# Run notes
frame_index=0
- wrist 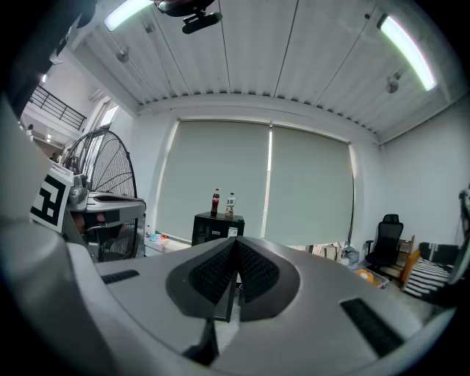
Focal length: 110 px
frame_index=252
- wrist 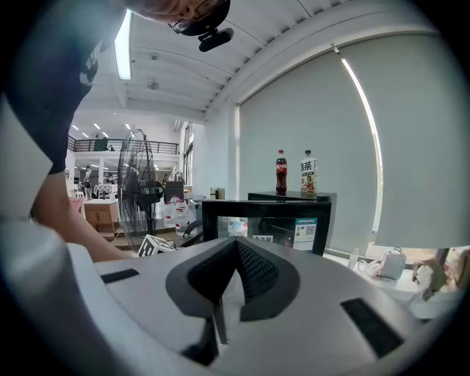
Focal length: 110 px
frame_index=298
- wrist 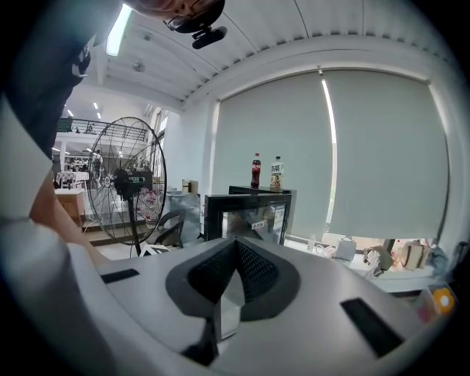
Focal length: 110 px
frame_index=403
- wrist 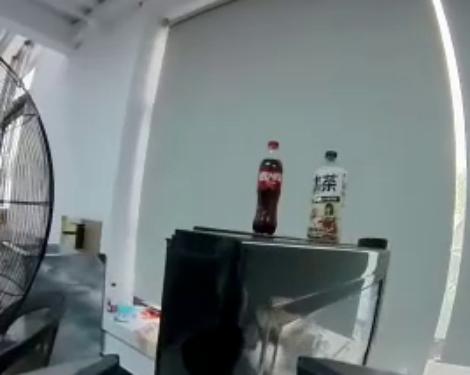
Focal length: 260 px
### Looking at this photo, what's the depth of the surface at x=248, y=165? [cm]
144

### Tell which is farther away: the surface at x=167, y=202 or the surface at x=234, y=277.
surface at x=167, y=202

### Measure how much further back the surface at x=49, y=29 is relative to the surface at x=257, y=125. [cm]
67

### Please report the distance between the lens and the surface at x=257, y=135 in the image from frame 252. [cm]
157

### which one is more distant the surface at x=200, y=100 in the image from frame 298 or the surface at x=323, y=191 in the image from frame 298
surface at x=200, y=100 in the image from frame 298

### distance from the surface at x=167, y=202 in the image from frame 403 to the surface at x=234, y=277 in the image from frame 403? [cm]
165

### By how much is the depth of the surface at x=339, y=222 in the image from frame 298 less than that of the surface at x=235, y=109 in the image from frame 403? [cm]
66

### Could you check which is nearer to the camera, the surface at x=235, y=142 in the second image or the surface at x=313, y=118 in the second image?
surface at x=313, y=118 in the second image

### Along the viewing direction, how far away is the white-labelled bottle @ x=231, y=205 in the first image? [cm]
106

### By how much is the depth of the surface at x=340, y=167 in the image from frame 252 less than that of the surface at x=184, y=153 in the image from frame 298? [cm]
148

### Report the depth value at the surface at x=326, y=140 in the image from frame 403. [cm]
126

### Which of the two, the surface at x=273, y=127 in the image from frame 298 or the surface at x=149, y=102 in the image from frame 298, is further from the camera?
surface at x=149, y=102 in the image from frame 298

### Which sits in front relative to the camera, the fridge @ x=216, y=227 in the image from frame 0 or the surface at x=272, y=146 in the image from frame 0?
fridge @ x=216, y=227 in the image from frame 0

